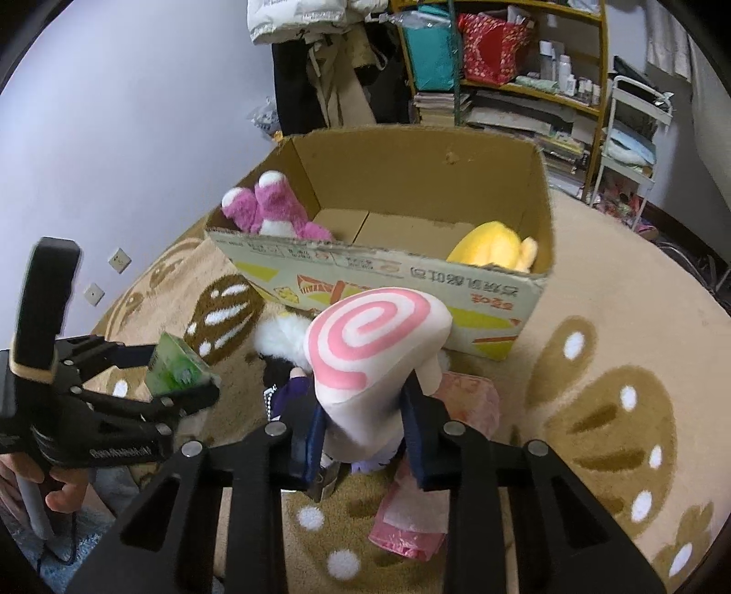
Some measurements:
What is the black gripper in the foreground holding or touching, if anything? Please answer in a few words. A white object with a pink spiral
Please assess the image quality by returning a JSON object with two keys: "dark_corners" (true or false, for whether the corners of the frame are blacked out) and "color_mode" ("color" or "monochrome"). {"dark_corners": true, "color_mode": "color"}
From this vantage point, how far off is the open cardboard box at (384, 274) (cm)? 15.5 centimeters
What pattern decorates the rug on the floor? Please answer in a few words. Brown floral shapes with white spots
